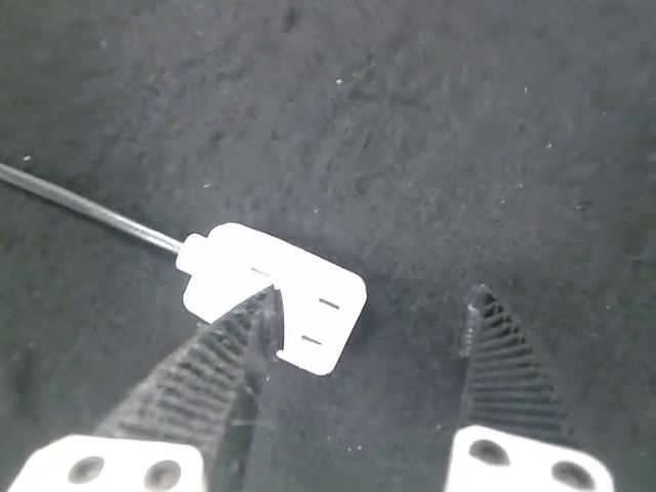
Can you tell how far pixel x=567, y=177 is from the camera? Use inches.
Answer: Close to 5.7 in.
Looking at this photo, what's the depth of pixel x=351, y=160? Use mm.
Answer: It's 148 mm away.
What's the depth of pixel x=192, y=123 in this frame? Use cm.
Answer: Its depth is about 14.9 cm.
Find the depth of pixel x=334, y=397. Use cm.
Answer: Maybe 15.1 cm.
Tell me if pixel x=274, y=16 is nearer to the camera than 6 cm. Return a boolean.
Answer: False
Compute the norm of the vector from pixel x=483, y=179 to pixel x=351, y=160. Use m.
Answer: roughly 0.042 m
